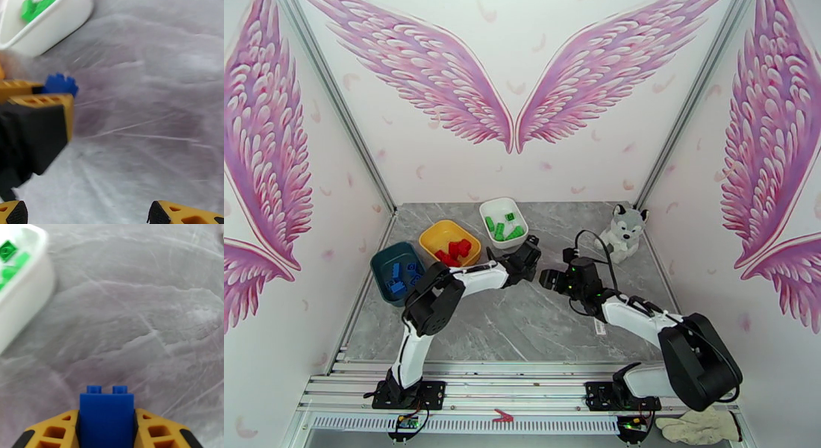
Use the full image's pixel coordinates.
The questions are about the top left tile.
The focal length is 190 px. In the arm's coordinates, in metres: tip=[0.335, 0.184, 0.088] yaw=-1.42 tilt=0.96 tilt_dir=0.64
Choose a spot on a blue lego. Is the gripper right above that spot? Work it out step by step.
Blue lego: at (60, 85)
Going straight down, the gripper lands at: (139, 197)
Gap right in the picture ≈ -0.051 m
Gap up in the picture ≈ 0.102 m
Picture right, in the arm's axes = (cos(yaw), sin(yaw)) = (cos(-1.42), sin(-1.42)) = (0.150, -0.989)
Picture up, in the arm's axes = (-sin(yaw), cos(yaw)) = (0.989, 0.150)
Move = gap right * picture right + gap up * picture up = -0.051 * (0.150, -0.989) + 0.102 * (0.989, 0.150) = (0.093, 0.066) m
New position = tip + move = (0.335, 0.184) + (0.093, 0.066) = (0.428, 0.250) m
Distance to move = sqrt(0.093^2 + 0.066^2) = 0.114 m
Lined up (within 0.02 m)? 0.114 >= 0.02, so no
